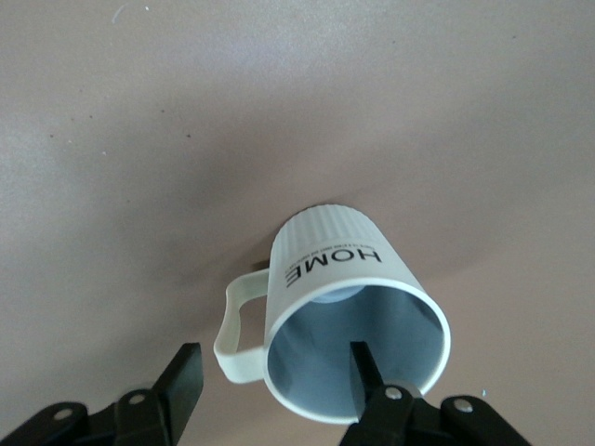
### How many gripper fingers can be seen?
Two

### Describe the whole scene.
A white mug with dark lettering lies on its side on a plain, light greyish-beige surface, with its open end facing the camera. Two black gripper fingers reach in from the bottom edge, one of them overlapping the mug's opening. Small specks are scattered on the surface.

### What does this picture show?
It shows a white mug lying on its side on a plain surface, with a black two-fingered gripper close to it.

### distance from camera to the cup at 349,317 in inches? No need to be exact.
9

